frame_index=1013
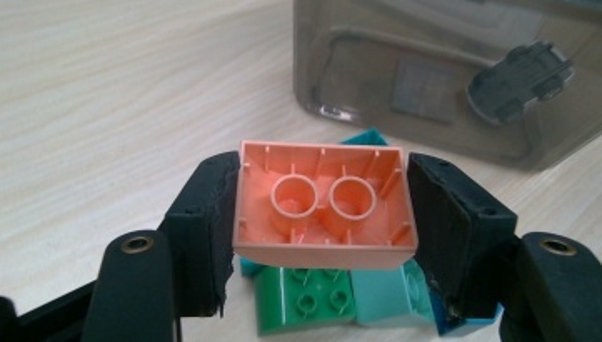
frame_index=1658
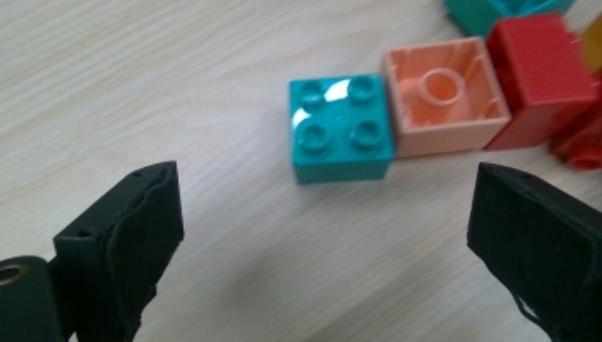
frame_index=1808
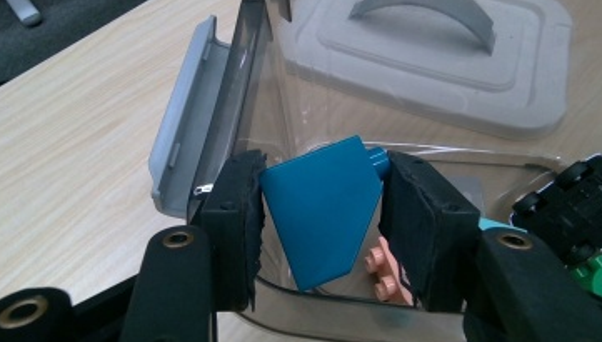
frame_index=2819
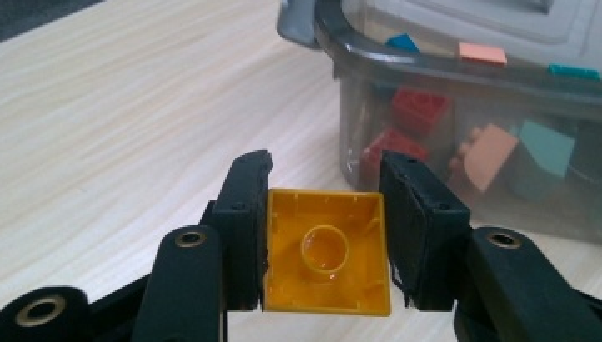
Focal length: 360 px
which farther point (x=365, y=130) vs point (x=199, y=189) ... Point (x=199, y=189).
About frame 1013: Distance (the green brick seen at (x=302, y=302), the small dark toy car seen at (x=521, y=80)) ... 6.6 inches.
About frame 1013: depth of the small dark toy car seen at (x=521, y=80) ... 7.9 inches.
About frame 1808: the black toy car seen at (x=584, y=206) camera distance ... 7.9 inches.
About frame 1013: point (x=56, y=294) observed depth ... 7.3 inches.
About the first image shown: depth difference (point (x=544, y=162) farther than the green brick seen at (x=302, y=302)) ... 2.7 inches.
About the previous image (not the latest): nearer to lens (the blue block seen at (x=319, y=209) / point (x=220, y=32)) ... The blue block seen at (x=319, y=209).
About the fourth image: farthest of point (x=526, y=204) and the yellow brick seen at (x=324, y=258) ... Point (x=526, y=204).
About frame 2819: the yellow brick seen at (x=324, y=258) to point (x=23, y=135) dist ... 11.2 inches.
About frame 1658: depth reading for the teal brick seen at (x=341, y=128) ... 4.6 inches.
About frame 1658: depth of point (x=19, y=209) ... 5.4 inches.
